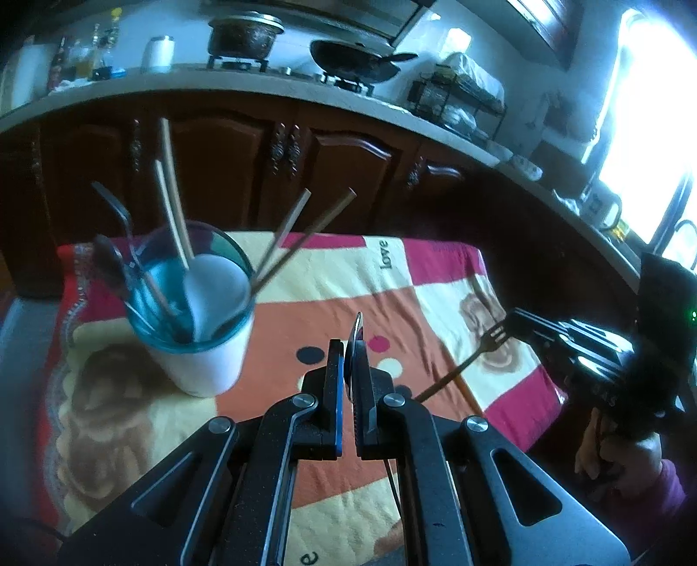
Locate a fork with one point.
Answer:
(484, 344)

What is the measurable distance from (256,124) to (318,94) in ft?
0.571

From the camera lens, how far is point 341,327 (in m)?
0.377

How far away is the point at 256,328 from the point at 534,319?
1.003ft

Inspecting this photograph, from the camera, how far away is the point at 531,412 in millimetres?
339

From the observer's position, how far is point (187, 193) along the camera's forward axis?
0.623 metres

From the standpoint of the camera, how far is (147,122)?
437mm

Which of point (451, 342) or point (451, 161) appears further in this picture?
point (451, 161)

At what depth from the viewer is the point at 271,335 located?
0.331 m

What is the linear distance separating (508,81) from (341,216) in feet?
4.668

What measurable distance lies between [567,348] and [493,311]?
0.431 metres

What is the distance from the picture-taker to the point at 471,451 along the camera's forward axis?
0.057 metres

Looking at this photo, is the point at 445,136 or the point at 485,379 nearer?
the point at 485,379

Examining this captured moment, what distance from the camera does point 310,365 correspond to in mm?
316

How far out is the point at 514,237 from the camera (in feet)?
2.694

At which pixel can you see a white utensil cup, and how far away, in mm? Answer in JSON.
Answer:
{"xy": [205, 344], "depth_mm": 172}

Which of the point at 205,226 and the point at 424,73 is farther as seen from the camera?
the point at 424,73

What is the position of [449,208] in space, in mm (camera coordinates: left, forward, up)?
(-411, 967, 300)

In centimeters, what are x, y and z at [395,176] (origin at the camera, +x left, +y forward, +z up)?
(-16.5, 80.3, 35.1)
